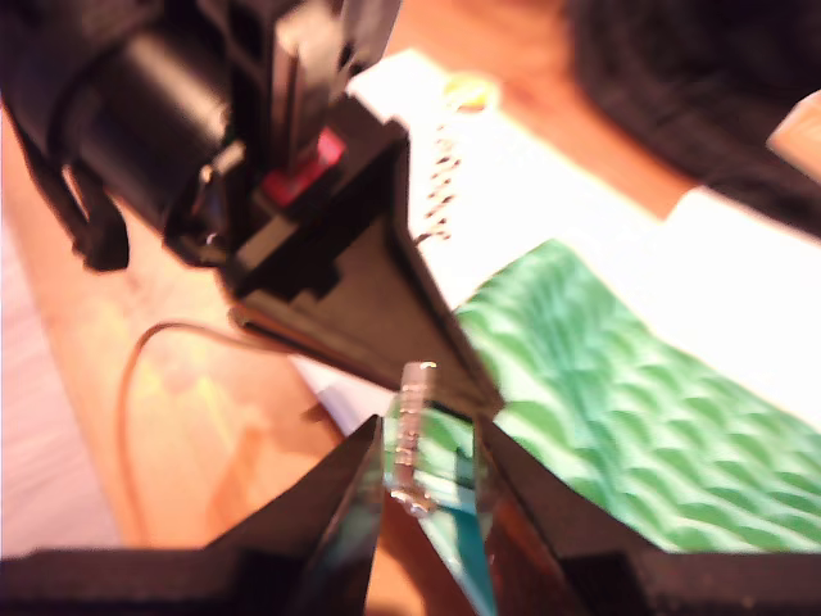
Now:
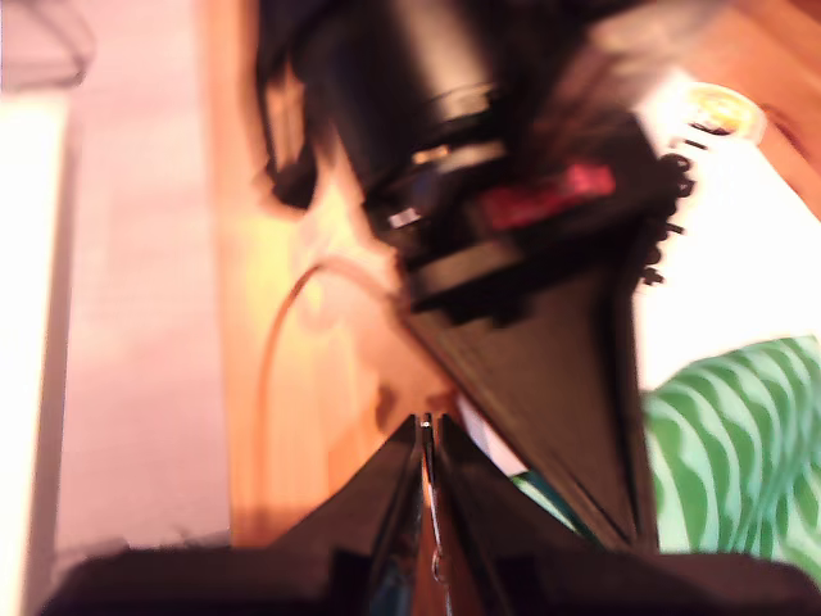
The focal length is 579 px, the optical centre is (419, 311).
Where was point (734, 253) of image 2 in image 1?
[474, 202]
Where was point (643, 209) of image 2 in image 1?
moved
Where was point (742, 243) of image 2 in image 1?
[477, 193]
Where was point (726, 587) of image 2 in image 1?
on the gripper
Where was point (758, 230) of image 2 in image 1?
[487, 180]
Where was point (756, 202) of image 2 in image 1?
[480, 159]
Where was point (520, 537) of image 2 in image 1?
on the gripper
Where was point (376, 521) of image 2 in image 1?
on the gripper
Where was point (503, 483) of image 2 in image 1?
on the gripper
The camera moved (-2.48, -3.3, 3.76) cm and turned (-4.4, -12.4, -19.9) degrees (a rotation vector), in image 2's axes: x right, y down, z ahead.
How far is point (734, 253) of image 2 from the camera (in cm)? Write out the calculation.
Match in image 1: (474, 202)
Lens distortion: small
With the camera's turn undone = (474, 202) rotated by (4.4, 12.4, 19.9) degrees = (650, 199)
Disparity in x = 650 - 734 = -84 px
Pixels from centre = 650 - 419 = 231 px
Depth = (focal length * move right - pixels from centre * move ahead) / disparity = (579 * (-2.48) - 231 * 3.76) / (-84) = (-1435.92 - 868.56) / (-84) = -2304.48 / (-84) = 27.4 cm
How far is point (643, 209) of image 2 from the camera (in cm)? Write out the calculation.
Match in image 1: it moved, so can't triangulate
Depth: about 11.4 cm
